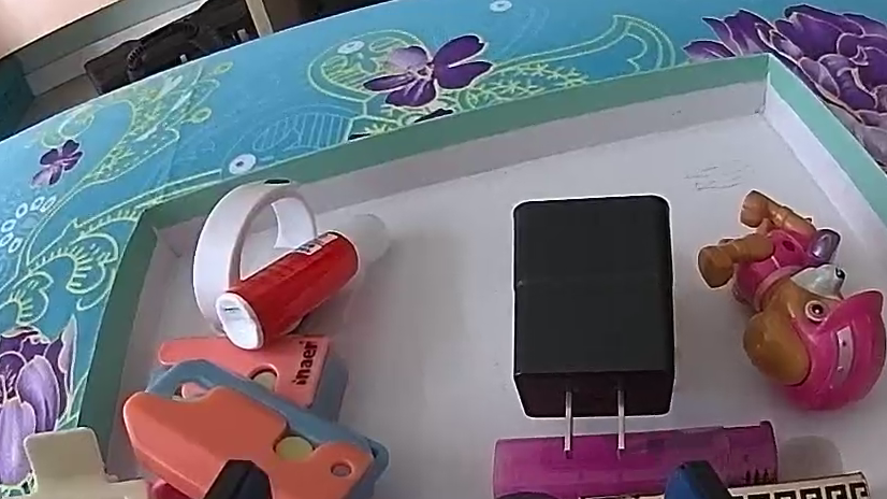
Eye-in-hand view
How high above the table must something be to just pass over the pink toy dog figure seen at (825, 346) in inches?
1.5 inches
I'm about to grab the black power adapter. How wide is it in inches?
1.5 inches
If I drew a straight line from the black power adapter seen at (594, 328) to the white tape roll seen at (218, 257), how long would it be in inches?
5.2 inches
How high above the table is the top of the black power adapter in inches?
2.2 inches
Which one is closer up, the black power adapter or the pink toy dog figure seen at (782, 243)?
the black power adapter
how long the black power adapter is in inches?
2.2 inches
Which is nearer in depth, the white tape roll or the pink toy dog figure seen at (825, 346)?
the pink toy dog figure
